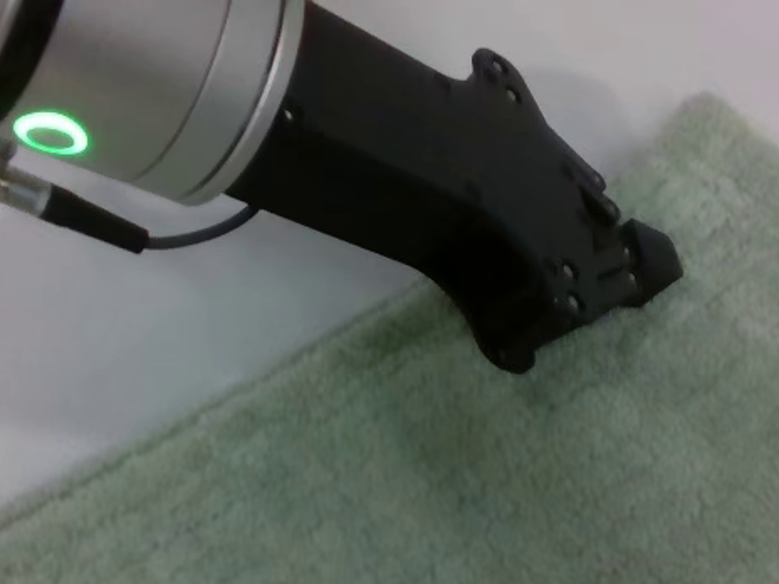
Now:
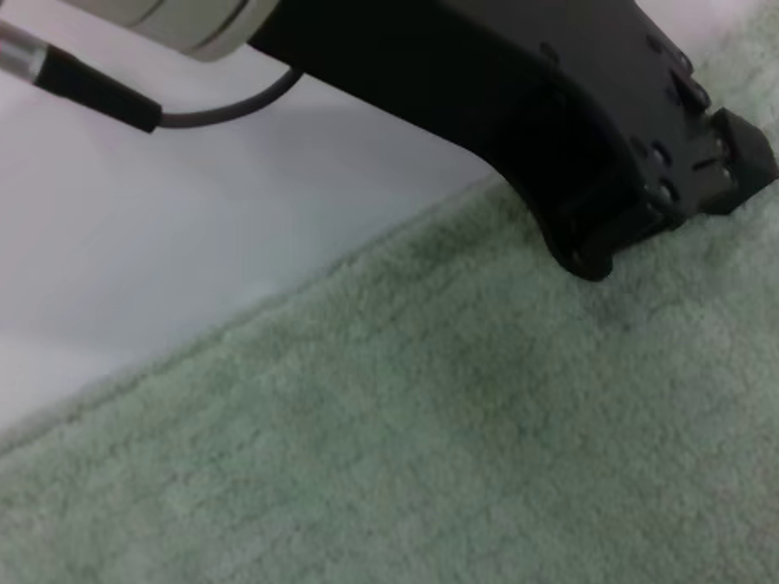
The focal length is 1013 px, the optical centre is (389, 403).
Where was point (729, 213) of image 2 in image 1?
[640, 306]
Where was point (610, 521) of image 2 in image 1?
[538, 577]
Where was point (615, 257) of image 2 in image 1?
[538, 351]
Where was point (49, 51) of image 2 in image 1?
[53, 190]
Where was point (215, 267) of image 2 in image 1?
[192, 357]
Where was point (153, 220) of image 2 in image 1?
[136, 316]
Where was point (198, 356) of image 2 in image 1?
[177, 437]
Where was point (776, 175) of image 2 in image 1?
[679, 274]
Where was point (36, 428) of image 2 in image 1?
[32, 504]
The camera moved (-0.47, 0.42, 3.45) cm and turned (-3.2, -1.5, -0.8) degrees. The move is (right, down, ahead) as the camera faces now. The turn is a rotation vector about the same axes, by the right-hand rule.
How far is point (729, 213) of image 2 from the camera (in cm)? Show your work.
Same point in image 1: (640, 306)
Lens distortion: small
With the camera's turn undone = (640, 306) rotated by (3.2, 1.5, 0.8) degrees = (672, 251)
Shift in x = 672 - 729 = -57 px
Pixels from centre = 672 - 389 = 283 px
Depth = (focal length × move right - pixels from centre × move ahead) / shift = (1013 × (-0.47) - 283 × 3.45) / (-57) = (-476.11 - 976.35) / (-57) = -1452.46 / (-57) = 25.5 cm
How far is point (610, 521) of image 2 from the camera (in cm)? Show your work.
Same point in image 1: (538, 577)
Lens distortion: small
With the camera's turn undone = (538, 577) rotated by (3.2, 1.5, 0.8) degrees = (562, 522)
Shift in x = 562 - 610 = -48 px
Pixels from centre = 562 - 389 = 173 px
Depth = (focal length × move right - pixels from centre × move ahead) / shift = (1013 × (-0.47) - 173 × 3.45) / (-48) = (-476.11 - 596.85) / (-48) = -1072.96 / (-48) = 22.4 cm
